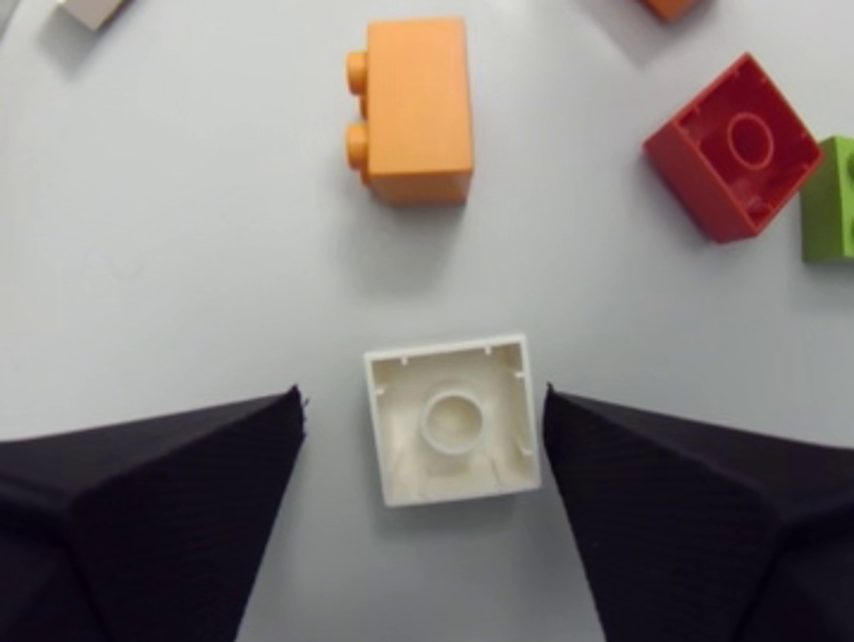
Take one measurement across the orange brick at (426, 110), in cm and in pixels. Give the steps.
Actual size ≈ 2.0 cm
Edge pixels: (361, 110), (468, 110)
Size in pixels = 468 - 361 = 107 px
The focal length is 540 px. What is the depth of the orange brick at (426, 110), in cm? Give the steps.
Depth = focal length · actual size / size in pixels = 540 · 2.0 / 107 = 10.1 cm
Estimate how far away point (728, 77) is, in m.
0.11
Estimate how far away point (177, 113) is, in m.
0.13
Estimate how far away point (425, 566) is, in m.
0.12
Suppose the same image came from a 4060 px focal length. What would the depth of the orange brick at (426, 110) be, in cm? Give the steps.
Depth = focal length · actual size / size in pixels = 4060 · 2.0 / 107 = 75.9 cm
